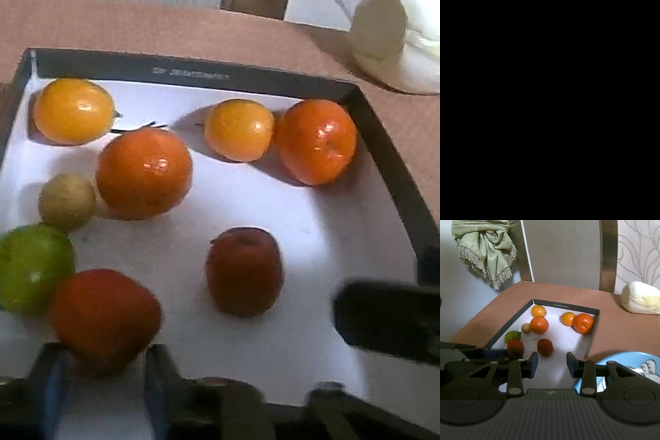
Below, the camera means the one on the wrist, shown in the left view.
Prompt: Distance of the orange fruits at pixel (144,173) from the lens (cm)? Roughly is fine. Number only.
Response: 20

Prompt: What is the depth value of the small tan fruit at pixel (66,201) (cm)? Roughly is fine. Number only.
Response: 20

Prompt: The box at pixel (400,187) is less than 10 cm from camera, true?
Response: No.

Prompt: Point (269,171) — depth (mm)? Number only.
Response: 265

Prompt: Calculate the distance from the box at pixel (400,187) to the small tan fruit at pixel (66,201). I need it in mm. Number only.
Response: 144

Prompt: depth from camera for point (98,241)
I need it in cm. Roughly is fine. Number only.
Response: 21

